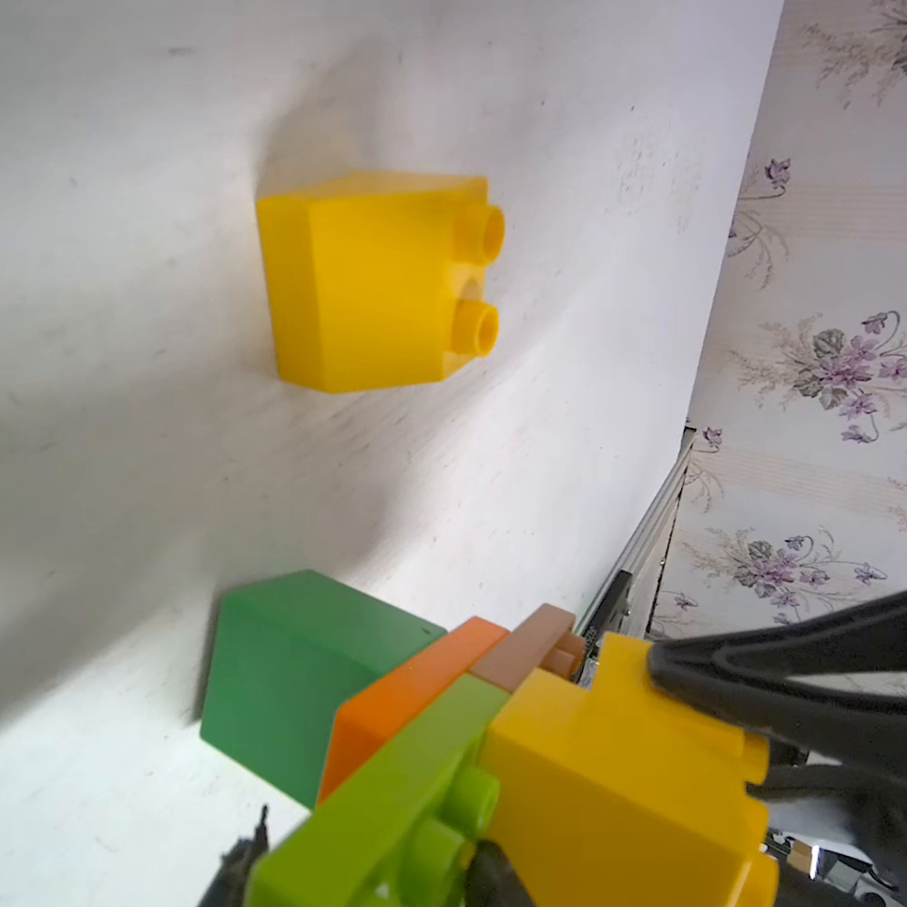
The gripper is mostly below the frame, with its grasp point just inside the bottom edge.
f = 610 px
Ignoring left-right and up-down, how far ahead of the fingers along the gripper's axis is the dark green brick?
=> Approximately 0.035 metres
What lateral offset do the fingertips have to make up to be aligned with the dark green brick?
=> 0.012 metres left
the depth at the lime green plate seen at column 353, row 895?
=> Approximately 0.066 metres
